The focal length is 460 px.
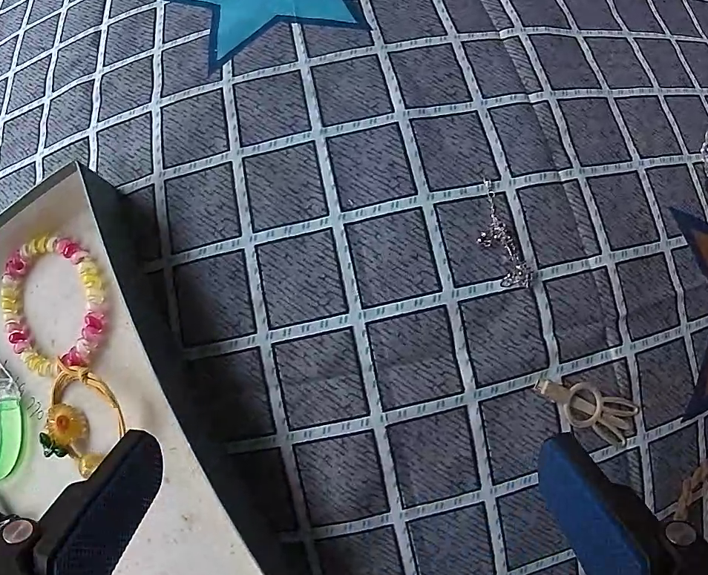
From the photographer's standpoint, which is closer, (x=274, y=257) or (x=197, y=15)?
(x=274, y=257)

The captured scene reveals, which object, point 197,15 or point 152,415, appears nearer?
point 152,415

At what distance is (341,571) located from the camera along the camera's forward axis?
169mm

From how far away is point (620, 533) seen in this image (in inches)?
2.52

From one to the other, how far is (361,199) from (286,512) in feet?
0.46

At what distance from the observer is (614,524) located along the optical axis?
0.220 feet

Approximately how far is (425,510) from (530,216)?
136mm

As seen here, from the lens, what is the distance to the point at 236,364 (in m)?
0.19

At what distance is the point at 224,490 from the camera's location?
0.15 m

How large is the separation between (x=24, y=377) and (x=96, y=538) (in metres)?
0.16

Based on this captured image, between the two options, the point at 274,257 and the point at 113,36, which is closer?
the point at 274,257

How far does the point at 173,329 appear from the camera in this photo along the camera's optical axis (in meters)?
0.19

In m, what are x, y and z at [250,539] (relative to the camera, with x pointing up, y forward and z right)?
(-0.092, 0.147, -0.038)

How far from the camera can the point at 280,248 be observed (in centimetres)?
19.5

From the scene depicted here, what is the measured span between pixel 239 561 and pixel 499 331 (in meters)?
0.15

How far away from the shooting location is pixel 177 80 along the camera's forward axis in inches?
8.41

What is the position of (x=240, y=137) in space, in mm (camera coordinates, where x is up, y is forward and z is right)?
(71, 204, -54)
